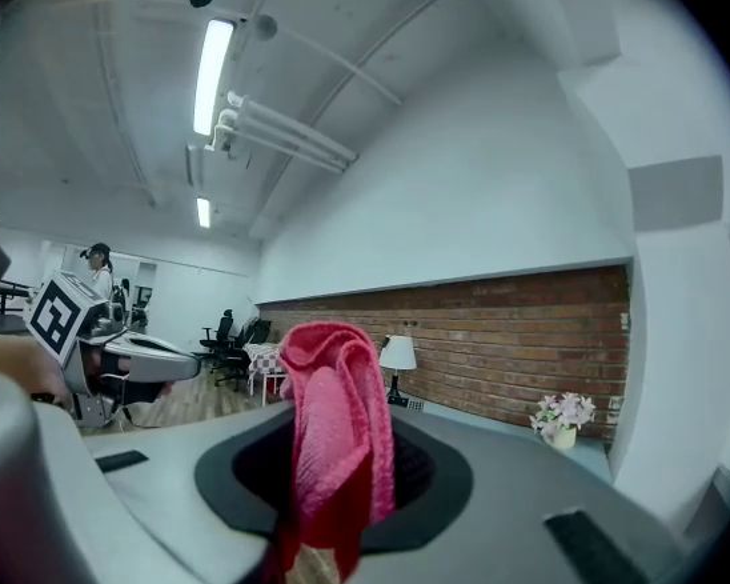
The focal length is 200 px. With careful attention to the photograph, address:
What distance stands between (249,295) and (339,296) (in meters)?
3.272

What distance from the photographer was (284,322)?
292.3cm

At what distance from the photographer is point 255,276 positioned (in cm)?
427.6

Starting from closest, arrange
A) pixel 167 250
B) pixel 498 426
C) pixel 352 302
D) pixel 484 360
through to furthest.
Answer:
pixel 498 426 → pixel 484 360 → pixel 352 302 → pixel 167 250

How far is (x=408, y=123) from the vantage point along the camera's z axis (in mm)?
1351

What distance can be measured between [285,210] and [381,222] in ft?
8.750

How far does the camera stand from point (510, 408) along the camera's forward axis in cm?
74.8

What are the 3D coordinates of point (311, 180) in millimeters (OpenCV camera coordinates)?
(-757, -1634, 2635)

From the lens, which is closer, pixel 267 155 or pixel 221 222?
pixel 267 155

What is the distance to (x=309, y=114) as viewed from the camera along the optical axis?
1654 millimetres

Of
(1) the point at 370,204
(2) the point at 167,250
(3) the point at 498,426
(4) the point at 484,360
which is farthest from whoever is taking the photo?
(2) the point at 167,250

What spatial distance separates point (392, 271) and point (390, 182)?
719 millimetres

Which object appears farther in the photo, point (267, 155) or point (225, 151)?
point (267, 155)

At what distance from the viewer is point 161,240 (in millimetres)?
2977

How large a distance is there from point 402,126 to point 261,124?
4.020ft

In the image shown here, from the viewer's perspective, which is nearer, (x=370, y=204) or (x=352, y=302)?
(x=370, y=204)

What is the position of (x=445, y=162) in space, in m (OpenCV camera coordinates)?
(0.506, -0.787, 1.077)

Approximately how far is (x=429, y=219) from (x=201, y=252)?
4692 mm

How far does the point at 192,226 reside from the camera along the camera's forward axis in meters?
3.423

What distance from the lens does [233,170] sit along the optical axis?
1.974 meters

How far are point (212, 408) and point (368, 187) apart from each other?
2.815 meters

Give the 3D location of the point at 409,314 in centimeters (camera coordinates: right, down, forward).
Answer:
(29.1, 14.2, 129.5)

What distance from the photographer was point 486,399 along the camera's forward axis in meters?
0.843
